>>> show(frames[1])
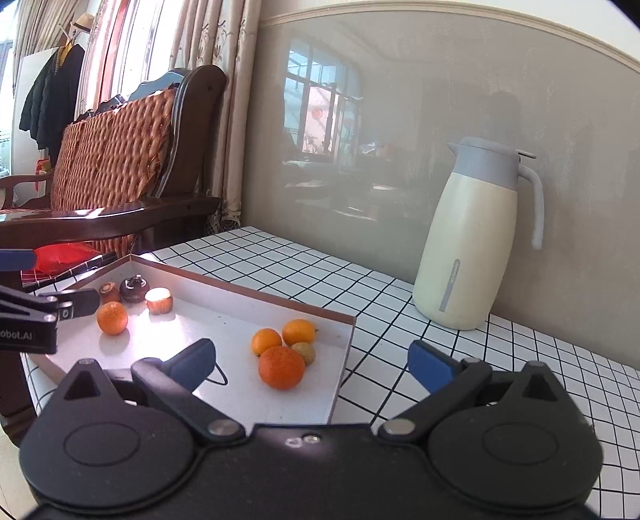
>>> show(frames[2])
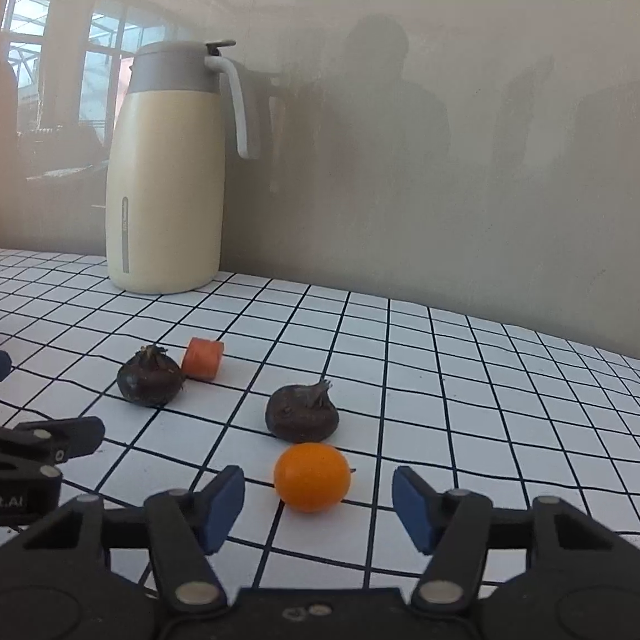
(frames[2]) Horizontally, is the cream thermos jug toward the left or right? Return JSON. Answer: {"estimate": "left"}
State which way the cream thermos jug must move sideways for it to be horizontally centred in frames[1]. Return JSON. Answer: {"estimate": "left"}
